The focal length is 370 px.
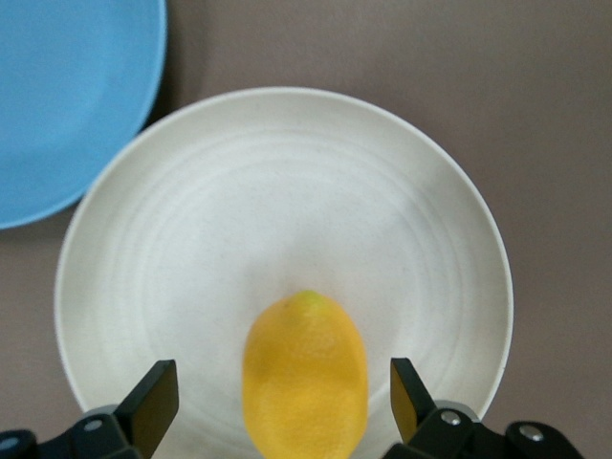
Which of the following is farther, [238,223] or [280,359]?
[238,223]

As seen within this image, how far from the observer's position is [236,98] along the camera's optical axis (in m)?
0.162

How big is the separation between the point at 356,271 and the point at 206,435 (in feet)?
0.412

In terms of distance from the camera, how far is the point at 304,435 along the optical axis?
15.4 cm

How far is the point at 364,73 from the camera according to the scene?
191 mm

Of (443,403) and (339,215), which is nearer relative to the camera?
(443,403)

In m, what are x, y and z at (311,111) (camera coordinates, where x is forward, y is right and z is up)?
(0.169, 0.001, 0.055)

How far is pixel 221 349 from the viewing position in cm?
20.4

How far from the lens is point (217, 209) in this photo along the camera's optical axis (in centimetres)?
19.2

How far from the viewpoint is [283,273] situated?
0.652ft

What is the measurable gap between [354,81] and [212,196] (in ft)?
0.308

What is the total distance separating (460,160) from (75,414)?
0.267m

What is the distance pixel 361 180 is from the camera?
189mm

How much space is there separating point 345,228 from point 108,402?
0.153 meters

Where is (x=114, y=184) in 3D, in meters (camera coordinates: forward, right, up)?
(0.167, -0.088, 0.021)

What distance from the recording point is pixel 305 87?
0.611 feet

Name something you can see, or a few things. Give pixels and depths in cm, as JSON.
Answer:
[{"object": "lemon", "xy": [306, 378], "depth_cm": 15.5}]

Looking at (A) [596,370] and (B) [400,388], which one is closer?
(B) [400,388]
